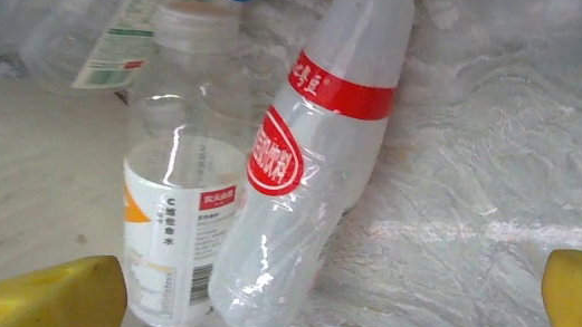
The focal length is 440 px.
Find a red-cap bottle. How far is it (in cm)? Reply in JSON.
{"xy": [317, 165], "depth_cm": 18.1}
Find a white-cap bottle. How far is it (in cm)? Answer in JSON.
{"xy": [178, 209], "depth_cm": 21.9}
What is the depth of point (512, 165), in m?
0.184
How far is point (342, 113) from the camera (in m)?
0.174
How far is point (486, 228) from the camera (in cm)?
19.7
